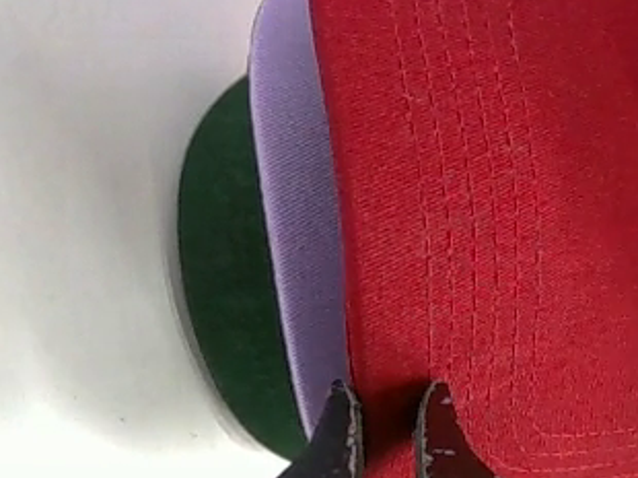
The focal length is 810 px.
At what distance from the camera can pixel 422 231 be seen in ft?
0.457

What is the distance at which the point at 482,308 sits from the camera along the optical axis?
0.141m

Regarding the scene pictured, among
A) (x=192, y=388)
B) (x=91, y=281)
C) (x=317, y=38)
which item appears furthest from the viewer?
(x=192, y=388)

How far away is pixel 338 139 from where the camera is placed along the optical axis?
0.136 metres

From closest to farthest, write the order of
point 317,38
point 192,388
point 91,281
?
point 317,38 → point 91,281 → point 192,388

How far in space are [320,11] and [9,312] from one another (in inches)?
3.74

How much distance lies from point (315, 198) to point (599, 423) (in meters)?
0.070

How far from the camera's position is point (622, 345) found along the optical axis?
14.8 centimetres

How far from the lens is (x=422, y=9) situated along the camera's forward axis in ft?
0.473

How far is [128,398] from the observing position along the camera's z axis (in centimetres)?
20.3

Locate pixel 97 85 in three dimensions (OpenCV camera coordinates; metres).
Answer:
(-0.055, -0.038, 0.208)

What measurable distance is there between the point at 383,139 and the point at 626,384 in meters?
0.067

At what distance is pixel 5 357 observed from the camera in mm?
174

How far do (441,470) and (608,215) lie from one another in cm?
7.3

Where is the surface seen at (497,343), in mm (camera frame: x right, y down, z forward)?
(32, 19, 142)

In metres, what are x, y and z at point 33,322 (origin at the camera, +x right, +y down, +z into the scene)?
(-0.064, 0.019, 0.182)

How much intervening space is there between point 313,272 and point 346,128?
0.087ft

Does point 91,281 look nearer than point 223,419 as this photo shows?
Yes

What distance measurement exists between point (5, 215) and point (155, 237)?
0.046 m

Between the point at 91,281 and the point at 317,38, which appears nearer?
the point at 317,38

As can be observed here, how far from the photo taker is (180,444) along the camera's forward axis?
8.49 inches

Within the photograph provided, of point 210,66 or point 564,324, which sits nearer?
point 564,324

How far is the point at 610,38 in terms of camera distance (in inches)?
5.92
